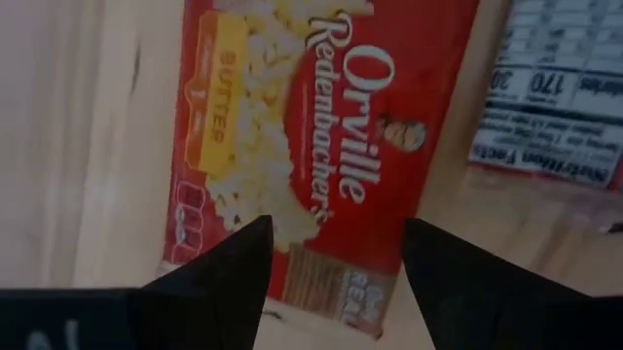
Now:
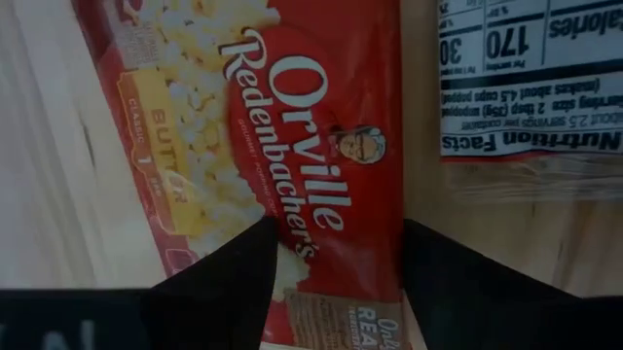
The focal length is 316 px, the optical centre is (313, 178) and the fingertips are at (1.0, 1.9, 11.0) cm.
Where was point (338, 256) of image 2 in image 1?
[349, 224]
